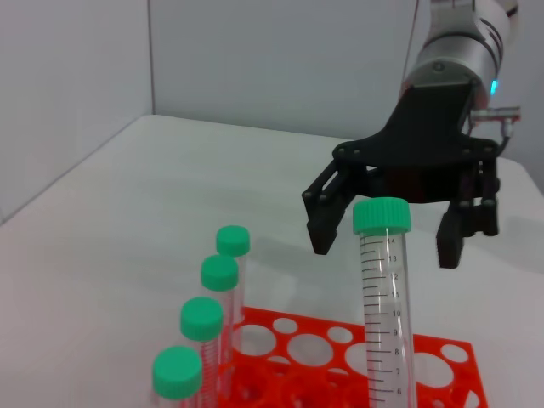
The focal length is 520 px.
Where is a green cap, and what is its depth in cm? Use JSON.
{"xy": [178, 365], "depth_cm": 21.8}
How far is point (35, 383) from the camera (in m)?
0.348
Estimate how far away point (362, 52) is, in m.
0.728
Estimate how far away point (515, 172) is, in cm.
72.6
